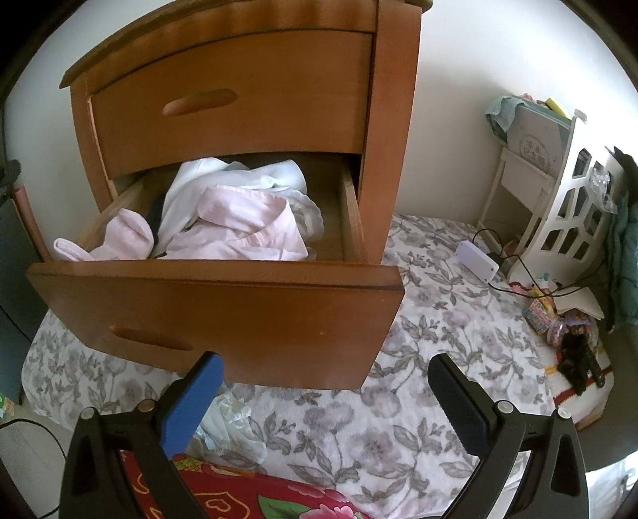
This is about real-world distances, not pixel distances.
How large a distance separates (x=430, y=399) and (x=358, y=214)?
294 mm

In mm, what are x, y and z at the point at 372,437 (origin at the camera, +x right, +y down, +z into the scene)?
(68, 215, 285)

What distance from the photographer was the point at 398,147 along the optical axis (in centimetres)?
23.5

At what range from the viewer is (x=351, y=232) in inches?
8.11

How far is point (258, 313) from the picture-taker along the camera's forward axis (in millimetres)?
133

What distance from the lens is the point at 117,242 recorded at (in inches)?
7.54

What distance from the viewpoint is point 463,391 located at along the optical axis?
7.6cm

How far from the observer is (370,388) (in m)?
0.337

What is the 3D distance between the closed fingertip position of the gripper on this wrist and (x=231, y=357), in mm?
89

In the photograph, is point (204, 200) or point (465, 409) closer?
point (465, 409)

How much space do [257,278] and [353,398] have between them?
280 millimetres

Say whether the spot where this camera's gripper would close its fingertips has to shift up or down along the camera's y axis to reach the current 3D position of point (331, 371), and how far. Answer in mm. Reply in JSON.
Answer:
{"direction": "down", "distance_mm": 35}

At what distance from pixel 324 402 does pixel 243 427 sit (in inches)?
4.73

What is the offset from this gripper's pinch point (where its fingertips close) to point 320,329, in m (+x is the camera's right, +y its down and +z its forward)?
(-0.002, -0.008, 0.013)

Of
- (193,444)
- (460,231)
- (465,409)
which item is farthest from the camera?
(460,231)

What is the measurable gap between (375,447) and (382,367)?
0.420ft

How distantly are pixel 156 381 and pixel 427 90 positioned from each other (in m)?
0.845

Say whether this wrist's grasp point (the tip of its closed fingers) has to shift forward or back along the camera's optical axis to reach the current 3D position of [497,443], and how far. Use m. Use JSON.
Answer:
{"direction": "back", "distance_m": 0.083}

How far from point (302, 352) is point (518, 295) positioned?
594 millimetres

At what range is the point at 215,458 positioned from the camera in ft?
0.811

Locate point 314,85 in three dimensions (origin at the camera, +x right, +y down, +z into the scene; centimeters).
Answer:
(-0.9, -20.2, 19.4)

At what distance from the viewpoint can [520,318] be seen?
0.423m

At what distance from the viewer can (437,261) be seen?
1.766 ft

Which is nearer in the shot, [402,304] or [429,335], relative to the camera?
[429,335]

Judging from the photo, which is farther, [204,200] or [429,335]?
[429,335]

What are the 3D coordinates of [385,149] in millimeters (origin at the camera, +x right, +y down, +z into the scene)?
(70, -146, 238)

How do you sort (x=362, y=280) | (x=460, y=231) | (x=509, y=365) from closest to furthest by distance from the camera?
(x=362, y=280) < (x=509, y=365) < (x=460, y=231)
